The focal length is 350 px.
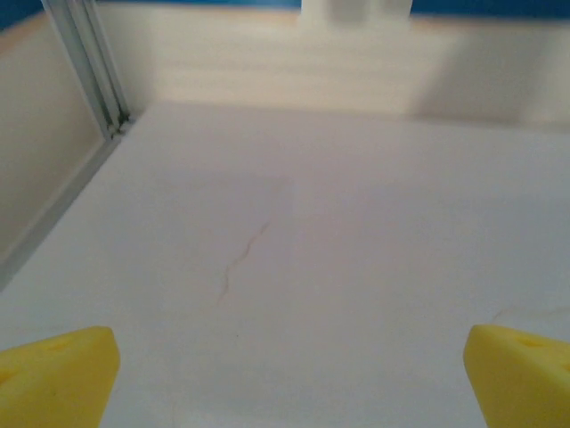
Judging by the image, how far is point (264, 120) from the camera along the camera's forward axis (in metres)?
0.469

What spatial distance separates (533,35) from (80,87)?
55.3cm

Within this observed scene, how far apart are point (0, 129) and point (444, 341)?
17.58 inches

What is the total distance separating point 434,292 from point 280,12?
346 mm

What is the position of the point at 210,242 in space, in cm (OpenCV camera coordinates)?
(-6.9, 2.6, 32.2)

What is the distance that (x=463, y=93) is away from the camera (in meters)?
0.449

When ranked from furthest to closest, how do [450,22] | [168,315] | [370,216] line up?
1. [450,22]
2. [370,216]
3. [168,315]

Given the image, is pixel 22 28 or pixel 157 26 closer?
pixel 22 28

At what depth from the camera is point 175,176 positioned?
38.7 cm

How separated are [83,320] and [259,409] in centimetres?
15.2

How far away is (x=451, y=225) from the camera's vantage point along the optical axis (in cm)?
33.8

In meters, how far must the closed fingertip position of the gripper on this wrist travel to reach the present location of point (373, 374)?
0.175

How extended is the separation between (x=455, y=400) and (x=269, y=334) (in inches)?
5.19

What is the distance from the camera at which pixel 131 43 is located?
450 mm

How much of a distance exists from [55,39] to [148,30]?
10.5cm

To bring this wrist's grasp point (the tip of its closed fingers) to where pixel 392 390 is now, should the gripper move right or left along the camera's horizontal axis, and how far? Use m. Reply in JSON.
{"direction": "right", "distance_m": 0.070}

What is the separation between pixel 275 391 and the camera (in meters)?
0.231

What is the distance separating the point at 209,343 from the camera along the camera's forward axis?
10.02 inches

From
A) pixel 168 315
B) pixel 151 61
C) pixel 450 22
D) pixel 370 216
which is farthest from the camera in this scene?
pixel 151 61

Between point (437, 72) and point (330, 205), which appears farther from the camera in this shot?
point (437, 72)

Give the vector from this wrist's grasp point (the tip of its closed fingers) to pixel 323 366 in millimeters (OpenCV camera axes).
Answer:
(25, 72, 149)

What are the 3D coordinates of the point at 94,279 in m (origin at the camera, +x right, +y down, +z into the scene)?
(-0.160, 0.055, 0.293)

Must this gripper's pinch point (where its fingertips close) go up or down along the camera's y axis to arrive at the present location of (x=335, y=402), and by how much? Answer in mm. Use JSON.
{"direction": "down", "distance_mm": 88}

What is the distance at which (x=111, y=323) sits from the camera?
265 millimetres

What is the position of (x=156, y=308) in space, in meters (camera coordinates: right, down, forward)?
(-0.102, 0.074, 0.274)

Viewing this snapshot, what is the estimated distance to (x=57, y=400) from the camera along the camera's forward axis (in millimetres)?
72
